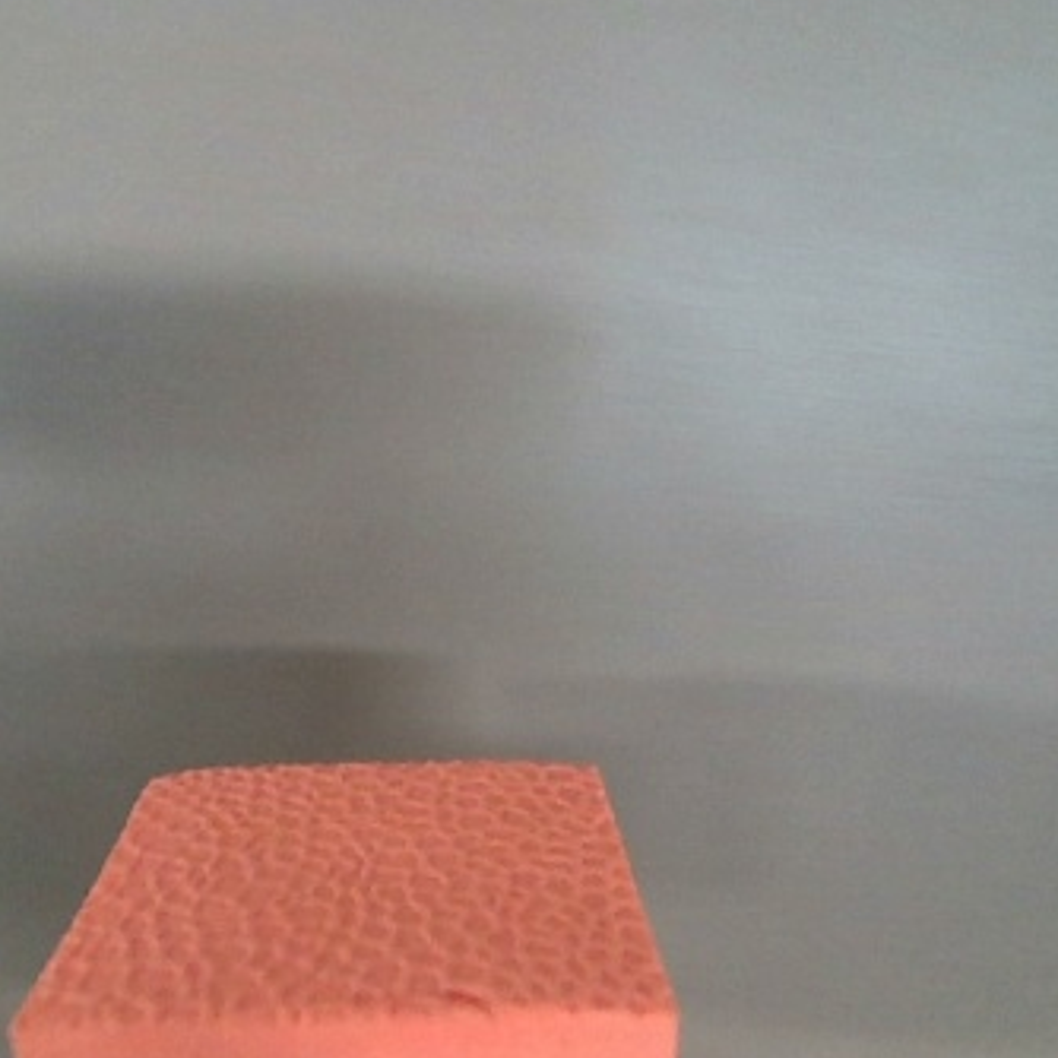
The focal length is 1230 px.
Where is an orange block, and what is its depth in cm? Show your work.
Location: (343, 1034)
Endpoints: (14, 1040), (676, 1040)
Span in pixels = 676 - 14 = 662 px
Actual span ~ 5.9 cm
Distance = focal length * actual span / span in pixels = 1230 * 5.9 / 662 = 11.0 cm
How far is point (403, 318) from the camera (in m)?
0.22
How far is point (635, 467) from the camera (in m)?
0.22
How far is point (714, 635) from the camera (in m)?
0.23
